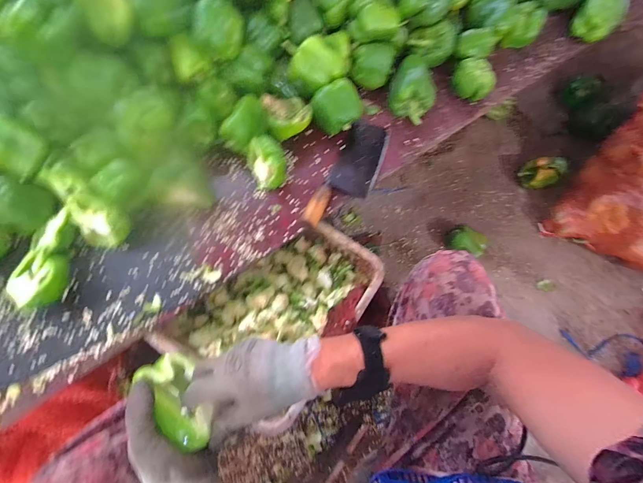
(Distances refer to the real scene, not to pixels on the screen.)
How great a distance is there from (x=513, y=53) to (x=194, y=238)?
905mm

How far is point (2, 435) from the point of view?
573 millimetres

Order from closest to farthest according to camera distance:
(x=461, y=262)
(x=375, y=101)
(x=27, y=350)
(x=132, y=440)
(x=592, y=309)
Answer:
(x=132, y=440)
(x=461, y=262)
(x=27, y=350)
(x=375, y=101)
(x=592, y=309)

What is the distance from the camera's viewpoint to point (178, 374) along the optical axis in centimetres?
35.5

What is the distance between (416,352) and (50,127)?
0.73m

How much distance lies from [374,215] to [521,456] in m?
0.66

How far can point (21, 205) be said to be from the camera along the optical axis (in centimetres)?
53.3

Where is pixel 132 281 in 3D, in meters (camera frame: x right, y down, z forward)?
(-0.346, 0.074, 0.552)

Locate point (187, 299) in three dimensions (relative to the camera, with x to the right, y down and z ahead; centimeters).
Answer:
(-24.0, 10.4, 54.1)

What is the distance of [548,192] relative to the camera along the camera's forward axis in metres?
0.86

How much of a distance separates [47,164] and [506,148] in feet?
4.07

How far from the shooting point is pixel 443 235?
0.89m

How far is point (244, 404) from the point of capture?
30.7 cm

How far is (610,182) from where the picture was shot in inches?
32.30

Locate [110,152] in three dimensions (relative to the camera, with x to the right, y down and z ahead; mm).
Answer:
(-388, -164, 556)

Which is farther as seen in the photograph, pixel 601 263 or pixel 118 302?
pixel 601 263

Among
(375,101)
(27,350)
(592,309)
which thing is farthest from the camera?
(592,309)

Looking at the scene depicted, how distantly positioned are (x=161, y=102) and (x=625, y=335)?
3.859ft

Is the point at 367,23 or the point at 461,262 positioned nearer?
the point at 461,262

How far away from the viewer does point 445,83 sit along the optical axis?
660mm

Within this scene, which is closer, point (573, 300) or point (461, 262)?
point (461, 262)

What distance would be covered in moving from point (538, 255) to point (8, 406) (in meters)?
1.25

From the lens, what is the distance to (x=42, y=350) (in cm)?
52.1
